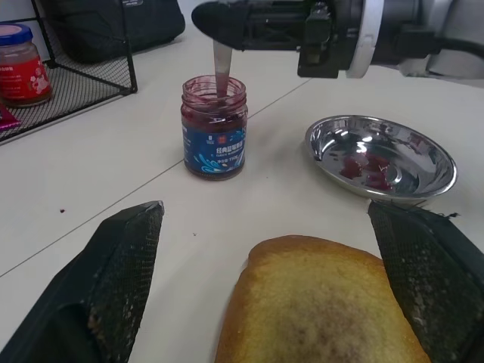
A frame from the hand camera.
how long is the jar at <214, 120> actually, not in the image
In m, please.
0.090 metres

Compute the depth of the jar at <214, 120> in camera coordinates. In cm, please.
23.8 centimetres

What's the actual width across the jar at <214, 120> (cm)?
5.3 centimetres

